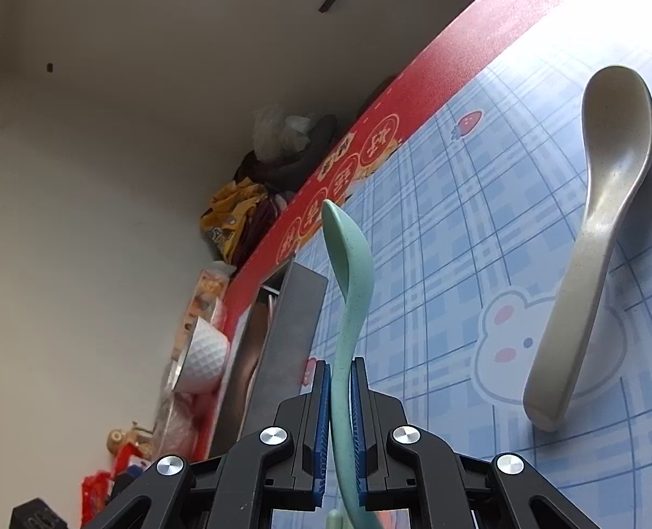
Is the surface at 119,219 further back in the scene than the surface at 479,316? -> Yes
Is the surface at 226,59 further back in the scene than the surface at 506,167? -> Yes
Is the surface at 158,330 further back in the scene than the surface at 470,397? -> Yes
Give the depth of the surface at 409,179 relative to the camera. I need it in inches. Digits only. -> 9.8
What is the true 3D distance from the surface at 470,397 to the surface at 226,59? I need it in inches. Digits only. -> 51.7
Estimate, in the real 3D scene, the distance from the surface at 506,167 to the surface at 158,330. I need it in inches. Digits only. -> 38.1
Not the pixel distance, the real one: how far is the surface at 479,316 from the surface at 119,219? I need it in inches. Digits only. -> 45.5
